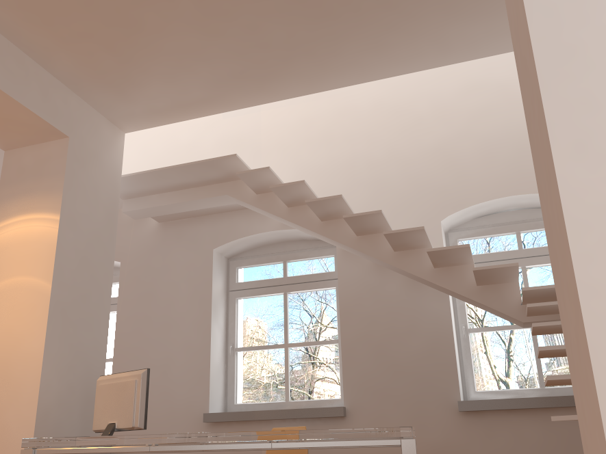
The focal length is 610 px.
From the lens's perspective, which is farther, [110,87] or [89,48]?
[110,87]

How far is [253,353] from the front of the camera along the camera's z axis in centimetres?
795

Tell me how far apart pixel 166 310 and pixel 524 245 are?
167 inches

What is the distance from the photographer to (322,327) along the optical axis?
25.5ft

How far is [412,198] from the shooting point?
5.70 meters

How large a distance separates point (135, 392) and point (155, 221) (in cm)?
301

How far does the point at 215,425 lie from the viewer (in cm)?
558

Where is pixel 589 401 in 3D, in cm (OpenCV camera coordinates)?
(63, 39, 135)

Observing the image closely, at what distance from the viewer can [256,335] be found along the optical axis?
8.02 m

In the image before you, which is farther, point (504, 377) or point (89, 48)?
point (504, 377)

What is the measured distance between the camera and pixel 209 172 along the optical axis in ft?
17.8

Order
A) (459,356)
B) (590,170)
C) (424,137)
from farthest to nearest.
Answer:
(424,137), (459,356), (590,170)

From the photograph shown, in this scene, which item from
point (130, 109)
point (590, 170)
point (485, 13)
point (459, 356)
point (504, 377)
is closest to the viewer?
point (590, 170)

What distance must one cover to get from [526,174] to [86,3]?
12.6 ft

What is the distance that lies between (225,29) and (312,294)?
14.5 ft

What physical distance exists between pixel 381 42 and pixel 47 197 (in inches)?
108

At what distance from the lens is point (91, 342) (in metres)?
4.62

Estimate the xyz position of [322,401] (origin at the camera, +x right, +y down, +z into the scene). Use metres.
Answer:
(0.18, 1.64, 5.68)

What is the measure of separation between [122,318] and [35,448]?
2829mm

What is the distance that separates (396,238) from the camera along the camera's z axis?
15.0ft

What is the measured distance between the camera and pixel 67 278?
447 centimetres

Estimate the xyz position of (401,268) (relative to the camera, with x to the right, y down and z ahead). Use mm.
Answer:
(781, 329, 4817)
